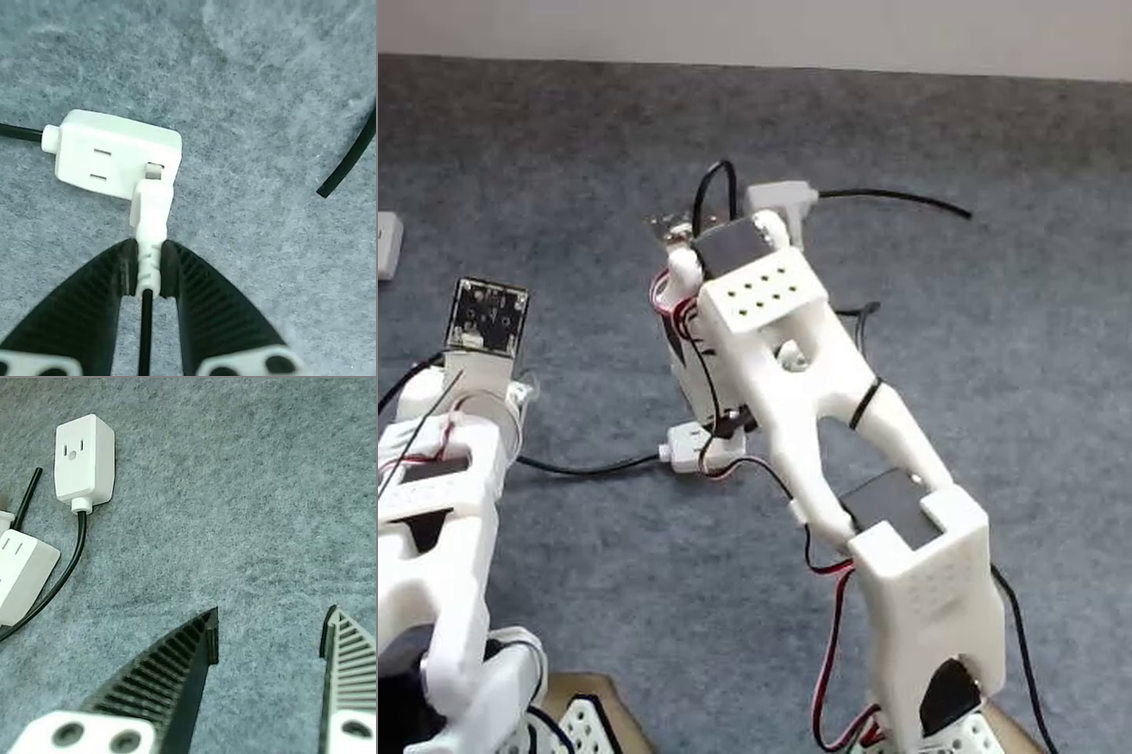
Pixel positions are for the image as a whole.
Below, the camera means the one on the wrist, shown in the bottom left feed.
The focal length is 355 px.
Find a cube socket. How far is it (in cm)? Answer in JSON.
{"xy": [83, 460], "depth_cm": 19.7}
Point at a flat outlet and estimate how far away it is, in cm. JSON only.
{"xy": [14, 575], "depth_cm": 18.7}
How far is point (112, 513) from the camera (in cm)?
20.1
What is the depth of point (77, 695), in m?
0.169
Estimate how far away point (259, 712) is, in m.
0.140
